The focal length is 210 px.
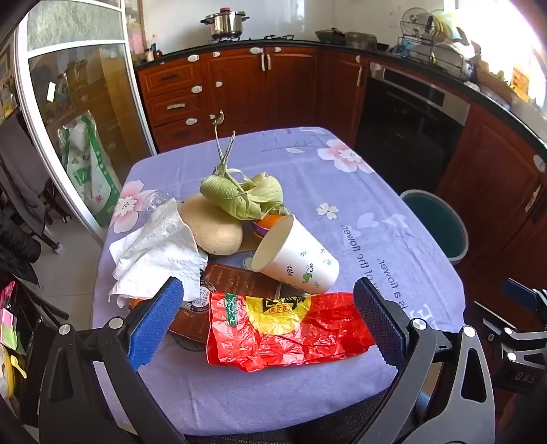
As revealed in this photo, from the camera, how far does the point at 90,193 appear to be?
809 millimetres

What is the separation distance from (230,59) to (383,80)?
0.909 m

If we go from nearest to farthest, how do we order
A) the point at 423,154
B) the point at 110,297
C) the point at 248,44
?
the point at 110,297, the point at 423,154, the point at 248,44

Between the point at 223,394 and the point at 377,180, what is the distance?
0.476 meters

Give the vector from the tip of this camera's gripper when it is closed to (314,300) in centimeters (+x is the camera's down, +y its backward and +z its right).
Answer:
(5.4, -9.3, 5.3)

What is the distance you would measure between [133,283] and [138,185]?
31.9cm

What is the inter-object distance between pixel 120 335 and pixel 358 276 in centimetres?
28.1

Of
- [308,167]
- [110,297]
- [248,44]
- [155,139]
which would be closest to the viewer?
[110,297]

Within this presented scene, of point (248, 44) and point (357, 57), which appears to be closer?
point (357, 57)

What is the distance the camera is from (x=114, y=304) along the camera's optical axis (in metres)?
0.236

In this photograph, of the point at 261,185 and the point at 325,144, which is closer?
the point at 261,185

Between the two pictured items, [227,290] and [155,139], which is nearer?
[227,290]

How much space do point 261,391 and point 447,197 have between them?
85.2 cm

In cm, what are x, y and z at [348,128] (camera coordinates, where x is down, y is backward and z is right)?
(-58.2, -114.8, 49.9)

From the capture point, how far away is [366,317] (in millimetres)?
92

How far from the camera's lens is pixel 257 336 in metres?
0.190

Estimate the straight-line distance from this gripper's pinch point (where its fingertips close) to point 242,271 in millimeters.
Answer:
129

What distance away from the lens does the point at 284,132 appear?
1.854ft

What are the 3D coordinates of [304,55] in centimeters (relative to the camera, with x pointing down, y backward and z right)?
(-113.7, -108.7, 24.7)

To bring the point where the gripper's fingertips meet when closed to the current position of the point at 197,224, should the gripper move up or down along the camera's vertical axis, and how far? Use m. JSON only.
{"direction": "up", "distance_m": 0.032}

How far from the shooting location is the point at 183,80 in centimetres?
104.4

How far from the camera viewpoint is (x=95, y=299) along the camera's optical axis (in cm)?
23.6

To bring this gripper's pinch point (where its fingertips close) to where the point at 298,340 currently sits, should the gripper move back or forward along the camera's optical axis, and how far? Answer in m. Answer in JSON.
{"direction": "forward", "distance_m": 0.067}

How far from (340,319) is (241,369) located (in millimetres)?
123

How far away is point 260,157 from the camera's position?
473mm

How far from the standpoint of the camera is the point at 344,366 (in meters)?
0.187

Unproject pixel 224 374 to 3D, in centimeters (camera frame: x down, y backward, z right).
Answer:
(17.2, -18.8, -4.9)
